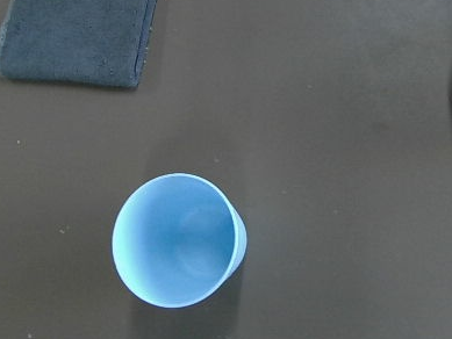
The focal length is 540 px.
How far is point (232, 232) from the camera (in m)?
0.393
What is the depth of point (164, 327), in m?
0.385
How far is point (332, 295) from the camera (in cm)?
37.7
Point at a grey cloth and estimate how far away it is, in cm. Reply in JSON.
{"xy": [79, 19], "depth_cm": 44.6}
